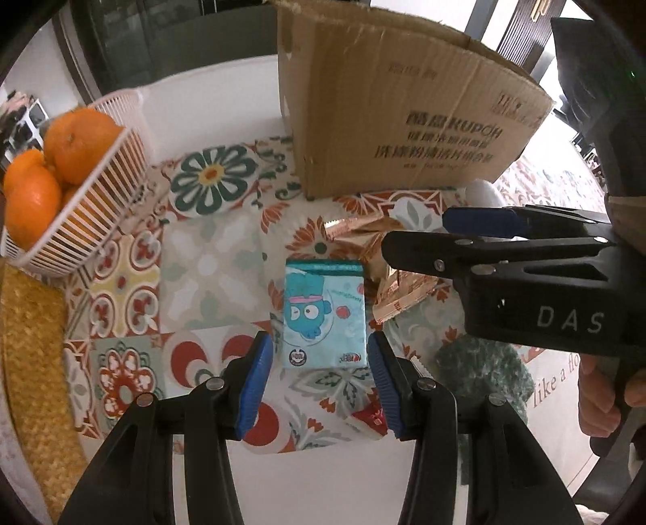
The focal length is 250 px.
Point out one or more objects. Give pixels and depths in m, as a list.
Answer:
- patterned tablecloth [210, 279]: 0.184 m
- blue tissue pack [325, 319]: 0.152 m
- cardboard box [396, 121]: 0.138 m

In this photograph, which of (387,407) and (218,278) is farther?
(218,278)

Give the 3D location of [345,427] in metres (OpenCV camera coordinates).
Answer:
(0.018, 0.110, 0.154)

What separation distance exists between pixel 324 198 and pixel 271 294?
9.8 cm

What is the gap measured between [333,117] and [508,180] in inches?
11.56

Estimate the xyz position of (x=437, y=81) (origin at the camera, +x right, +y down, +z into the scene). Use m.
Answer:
(0.072, -0.119, 0.105)

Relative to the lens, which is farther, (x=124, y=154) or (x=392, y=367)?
(x=124, y=154)

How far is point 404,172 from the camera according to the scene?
19.6cm

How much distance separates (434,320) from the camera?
0.19m

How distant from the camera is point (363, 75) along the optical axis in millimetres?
102

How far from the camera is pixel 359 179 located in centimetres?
19.7

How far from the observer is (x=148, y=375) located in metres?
0.15

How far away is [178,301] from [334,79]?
0.622 feet

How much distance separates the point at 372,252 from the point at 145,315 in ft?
0.62

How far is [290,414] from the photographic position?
6.10 inches

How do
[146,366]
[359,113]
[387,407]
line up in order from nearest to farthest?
[387,407]
[359,113]
[146,366]

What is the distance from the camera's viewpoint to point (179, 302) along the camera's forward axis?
175mm

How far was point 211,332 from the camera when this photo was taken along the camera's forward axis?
0.17m
